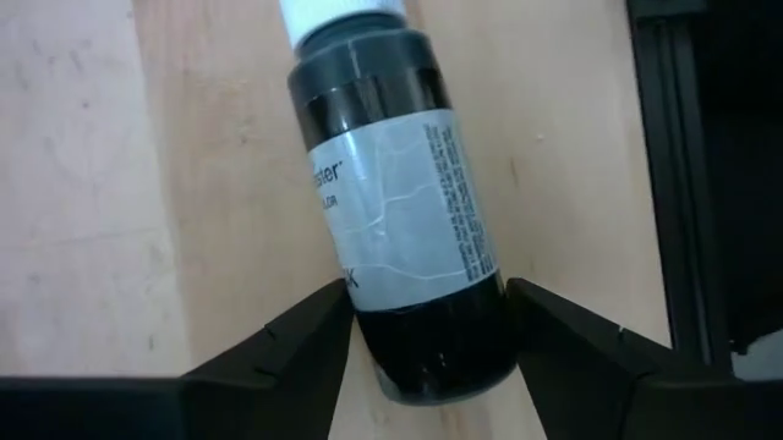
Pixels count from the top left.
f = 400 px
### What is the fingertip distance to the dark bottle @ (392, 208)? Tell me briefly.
Looks like 3.8 centimetres.

